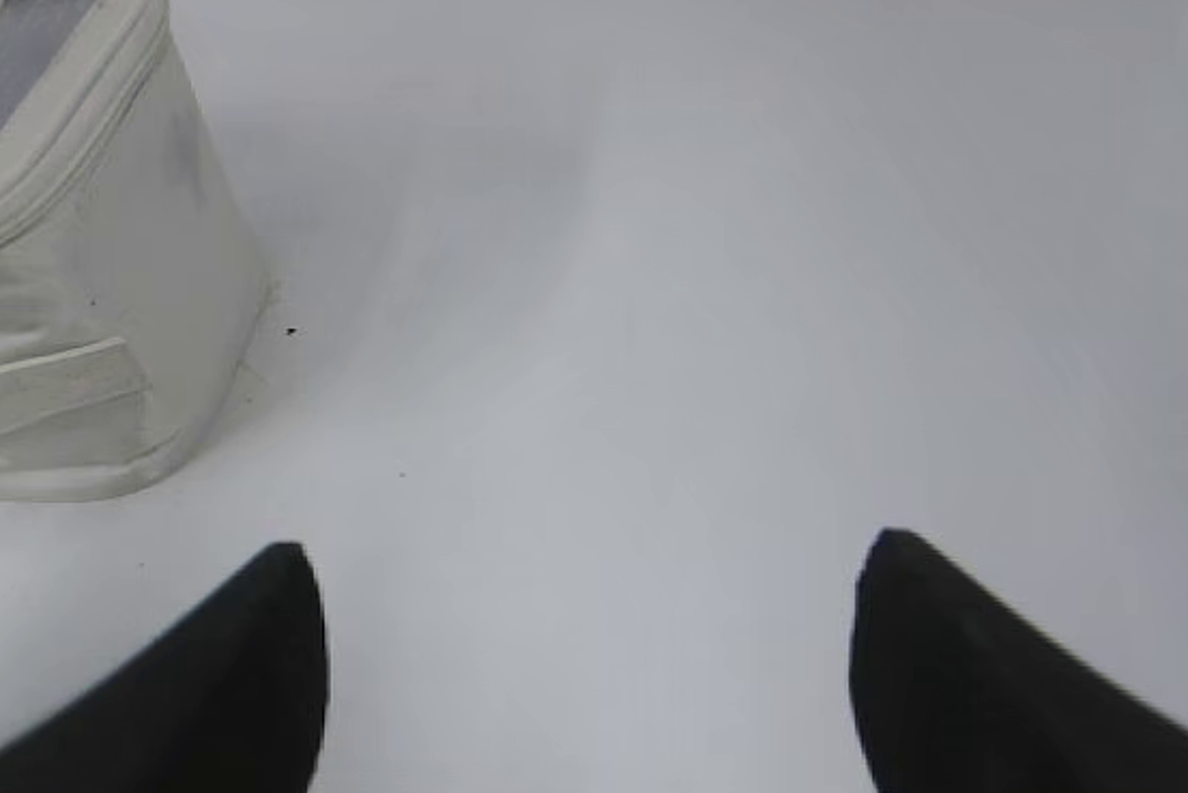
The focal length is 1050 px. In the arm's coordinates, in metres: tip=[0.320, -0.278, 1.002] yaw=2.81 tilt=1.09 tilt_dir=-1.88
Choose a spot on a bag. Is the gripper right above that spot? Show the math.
Bag: pixel (44, 291)
Spot straight below the gripper: below the picture
Offset right in the picture ≈ -0.166 m
Offset up in the picture ≈ 0.173 m
Picture right, in the arm's axes = (cos(yaw), sin(yaw)) = (cos(2.81), sin(2.81)) = (-0.946, 0.326)
Picture up, in the arm's axes = (-sin(yaw), cos(yaw)) = (-0.326, -0.946)
Move = offset right * picture right + offset up * picture up = -0.166 * (-0.946, 0.326) + 0.173 * (-0.326, -0.946) = (0.101, -0.218) m
New position = tip + move = (0.320, -0.278) + (0.101, -0.218) = (0.421, -0.496) m
Length of the move = sqrt(0.101^2 + (-0.218)^2) = 0.240 m
Lined up (within 0.02 m)? 0.240 >= 0.02, so no
